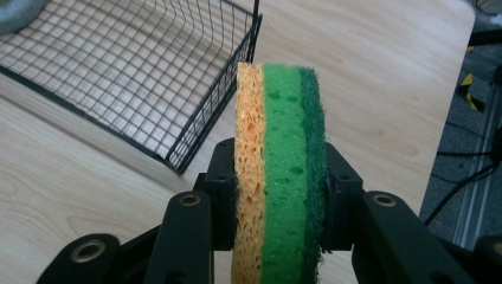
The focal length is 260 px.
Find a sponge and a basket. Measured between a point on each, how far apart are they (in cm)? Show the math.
Sponge: at (280, 135), depth ≈ 7.4 cm
Basket: at (129, 60), depth ≈ 27.2 cm
Offset in the image plane ≈ 16.1 cm
Depth offset = 27.2 - 7.4 = 19.8 cm
Distance = √(offset in the image plane² + depth offset²) = √(16.1² + 19.8²) = 25.5 cm
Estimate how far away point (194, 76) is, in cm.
27.6
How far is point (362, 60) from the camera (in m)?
0.306
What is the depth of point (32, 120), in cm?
24.6
